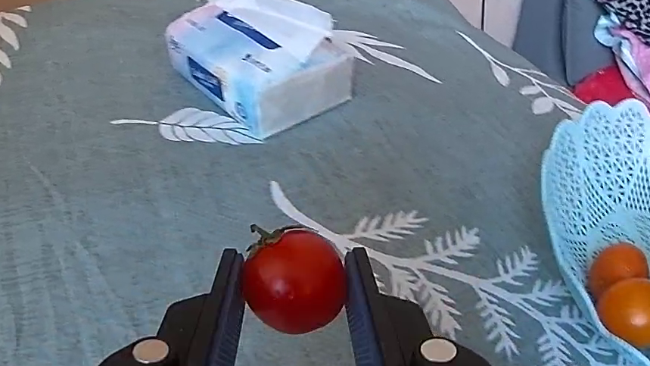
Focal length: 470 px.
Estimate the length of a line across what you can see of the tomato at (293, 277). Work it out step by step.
Real span: about 2.8 cm
Edge pixels: (292, 334), (295, 226)
Span in pixels = sqrt((295 - 292)^2 + (334 - 226)^2) = 108 px
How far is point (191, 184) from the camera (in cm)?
28.1
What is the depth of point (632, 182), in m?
0.275
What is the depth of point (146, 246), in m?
0.243
